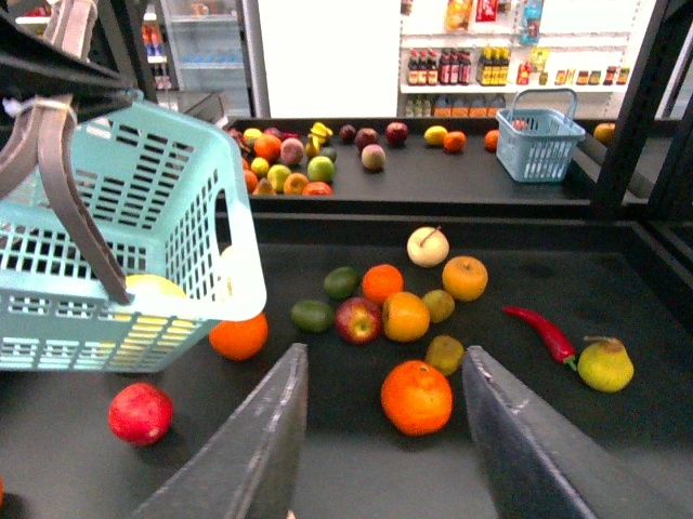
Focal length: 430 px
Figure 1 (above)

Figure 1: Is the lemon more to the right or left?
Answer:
right
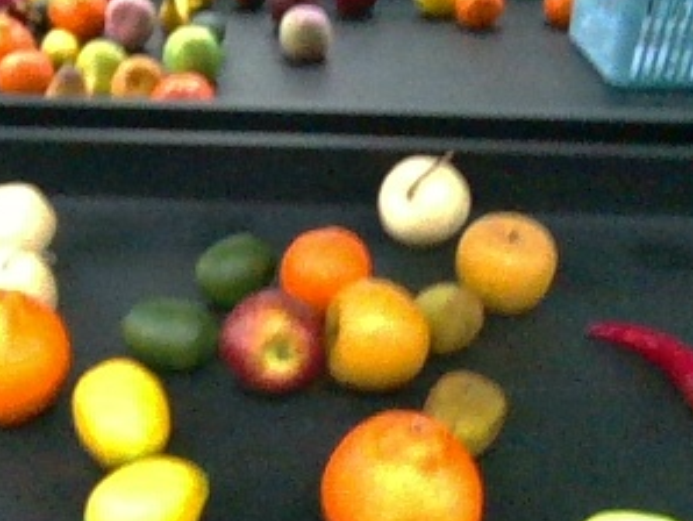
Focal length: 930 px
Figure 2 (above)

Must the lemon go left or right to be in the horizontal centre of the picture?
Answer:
right
